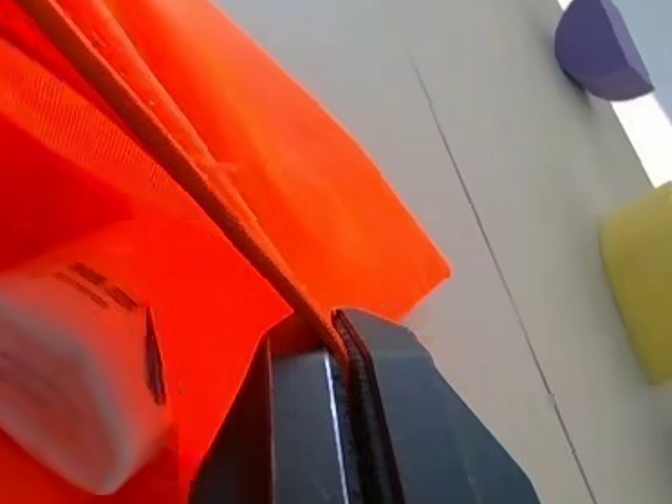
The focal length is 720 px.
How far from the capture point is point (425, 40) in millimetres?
430

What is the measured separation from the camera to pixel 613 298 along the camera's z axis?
17.63 inches

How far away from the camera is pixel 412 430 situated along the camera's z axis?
0.217 feet

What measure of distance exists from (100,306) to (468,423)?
0.075 m

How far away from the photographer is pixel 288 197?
212 millimetres

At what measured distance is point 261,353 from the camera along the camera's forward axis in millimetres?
77

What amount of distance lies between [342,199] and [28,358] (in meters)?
0.137

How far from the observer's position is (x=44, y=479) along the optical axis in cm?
12.9

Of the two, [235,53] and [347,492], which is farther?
[235,53]

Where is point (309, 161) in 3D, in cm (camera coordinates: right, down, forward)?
(-0.9, -2.9, 23.2)

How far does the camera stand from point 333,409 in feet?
0.227

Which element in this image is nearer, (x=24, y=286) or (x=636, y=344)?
(x=24, y=286)

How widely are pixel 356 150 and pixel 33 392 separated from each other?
165mm

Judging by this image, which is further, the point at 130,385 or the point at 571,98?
the point at 571,98

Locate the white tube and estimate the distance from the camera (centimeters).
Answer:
(60, 371), 11.4 centimeters

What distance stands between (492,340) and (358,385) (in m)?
0.239

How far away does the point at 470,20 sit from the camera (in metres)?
0.516

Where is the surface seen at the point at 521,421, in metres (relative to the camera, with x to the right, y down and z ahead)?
(0.073, 0.067, 0.287)
